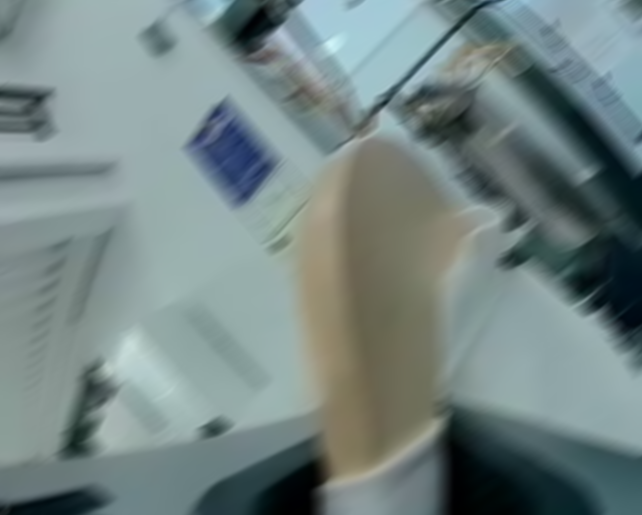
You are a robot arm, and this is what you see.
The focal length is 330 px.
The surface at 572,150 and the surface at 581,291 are 0.81 m apart.
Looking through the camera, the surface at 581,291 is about 1.49 m away.
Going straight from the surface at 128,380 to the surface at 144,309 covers 0.50 m.
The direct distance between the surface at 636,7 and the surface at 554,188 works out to 1.27 m.
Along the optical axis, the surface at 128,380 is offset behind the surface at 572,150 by 0.46 m.
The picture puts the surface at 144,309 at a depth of 2.08 m.
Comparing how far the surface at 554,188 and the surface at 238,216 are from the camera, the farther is the surface at 238,216.
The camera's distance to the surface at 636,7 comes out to 0.89 m.
